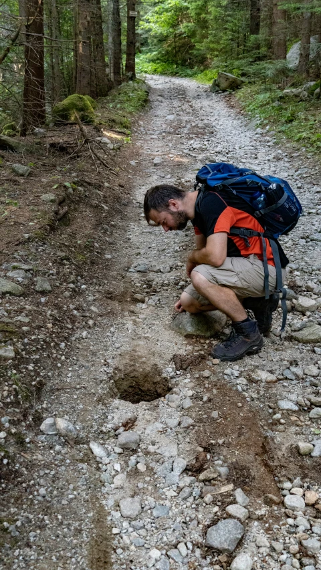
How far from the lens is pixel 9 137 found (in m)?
8.00

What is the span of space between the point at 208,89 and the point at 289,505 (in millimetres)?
18553

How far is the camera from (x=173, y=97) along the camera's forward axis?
17.1 meters

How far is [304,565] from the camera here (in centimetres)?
218

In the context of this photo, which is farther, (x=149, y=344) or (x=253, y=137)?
(x=253, y=137)

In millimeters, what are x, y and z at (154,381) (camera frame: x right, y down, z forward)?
(-50, 842, 3637)

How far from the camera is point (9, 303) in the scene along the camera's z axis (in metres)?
3.90

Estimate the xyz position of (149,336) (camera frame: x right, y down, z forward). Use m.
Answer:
(-0.11, 0.51, 4.15)

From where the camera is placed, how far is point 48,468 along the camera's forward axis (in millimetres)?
2709

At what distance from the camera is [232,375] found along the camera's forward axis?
3557 millimetres

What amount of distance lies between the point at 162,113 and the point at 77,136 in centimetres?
664

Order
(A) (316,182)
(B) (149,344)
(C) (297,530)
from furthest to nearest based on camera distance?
(A) (316,182) → (B) (149,344) → (C) (297,530)

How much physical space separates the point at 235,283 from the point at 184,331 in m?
0.81

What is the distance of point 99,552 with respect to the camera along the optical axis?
230cm

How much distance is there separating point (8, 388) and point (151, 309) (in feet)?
6.40

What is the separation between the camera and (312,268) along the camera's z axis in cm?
511

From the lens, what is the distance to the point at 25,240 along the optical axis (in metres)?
4.87

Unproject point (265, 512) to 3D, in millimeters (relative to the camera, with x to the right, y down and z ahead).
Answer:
(625, 1354, 2469)

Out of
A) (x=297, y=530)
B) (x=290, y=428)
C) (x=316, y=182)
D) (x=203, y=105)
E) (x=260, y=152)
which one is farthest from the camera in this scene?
(x=203, y=105)

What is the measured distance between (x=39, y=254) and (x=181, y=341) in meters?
1.98

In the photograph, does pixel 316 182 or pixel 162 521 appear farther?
pixel 316 182

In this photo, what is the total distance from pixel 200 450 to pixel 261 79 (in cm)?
1560

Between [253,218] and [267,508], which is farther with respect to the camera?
[253,218]
